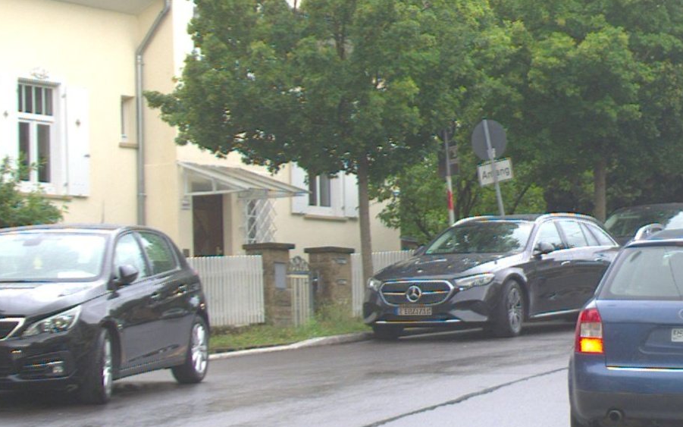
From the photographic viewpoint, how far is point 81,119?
3904cm

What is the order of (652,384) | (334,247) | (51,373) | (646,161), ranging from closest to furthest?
(652,384) → (51,373) → (646,161) → (334,247)

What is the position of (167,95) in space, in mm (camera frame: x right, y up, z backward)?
(-2699, 1813, -40629)

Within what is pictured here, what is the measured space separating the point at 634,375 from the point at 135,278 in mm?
7589

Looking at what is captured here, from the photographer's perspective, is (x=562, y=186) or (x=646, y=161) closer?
(x=646, y=161)

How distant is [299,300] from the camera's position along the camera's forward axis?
39.1 meters

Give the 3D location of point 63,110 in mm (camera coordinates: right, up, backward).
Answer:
(-4152, 1531, -39075)

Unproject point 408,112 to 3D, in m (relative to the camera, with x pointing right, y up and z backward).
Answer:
(0.86, 1.30, -33.57)

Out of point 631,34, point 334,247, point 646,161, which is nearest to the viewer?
point 631,34

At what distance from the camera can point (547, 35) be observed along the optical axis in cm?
3884

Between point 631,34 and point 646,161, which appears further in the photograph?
point 646,161

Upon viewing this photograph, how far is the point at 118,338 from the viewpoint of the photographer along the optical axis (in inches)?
821

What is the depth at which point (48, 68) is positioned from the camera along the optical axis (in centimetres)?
3835

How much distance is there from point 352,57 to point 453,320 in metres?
3.85

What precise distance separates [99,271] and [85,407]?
304cm

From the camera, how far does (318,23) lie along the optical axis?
33496 millimetres

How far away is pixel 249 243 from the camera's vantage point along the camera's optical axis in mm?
41404

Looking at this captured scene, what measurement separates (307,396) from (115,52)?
1921 centimetres

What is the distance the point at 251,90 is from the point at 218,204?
25.1 feet

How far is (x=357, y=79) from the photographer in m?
33.7

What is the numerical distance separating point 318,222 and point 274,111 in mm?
10827

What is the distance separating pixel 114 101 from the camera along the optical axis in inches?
1560

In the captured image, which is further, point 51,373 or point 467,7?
point 467,7
